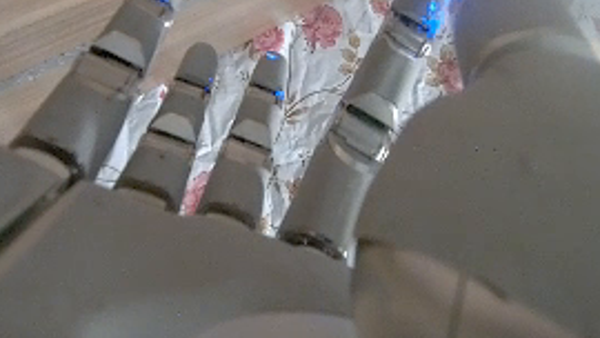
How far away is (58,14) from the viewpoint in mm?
241

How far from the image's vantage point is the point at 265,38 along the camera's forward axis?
635 millimetres

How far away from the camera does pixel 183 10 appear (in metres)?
0.344

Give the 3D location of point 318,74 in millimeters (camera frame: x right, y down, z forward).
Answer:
(25, -119, 654)

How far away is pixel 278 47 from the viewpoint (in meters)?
0.643

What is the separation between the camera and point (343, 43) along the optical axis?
666mm

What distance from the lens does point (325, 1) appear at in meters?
0.649

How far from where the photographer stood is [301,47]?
650 millimetres

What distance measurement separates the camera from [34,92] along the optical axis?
33.9 cm

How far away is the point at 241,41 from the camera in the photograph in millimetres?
591
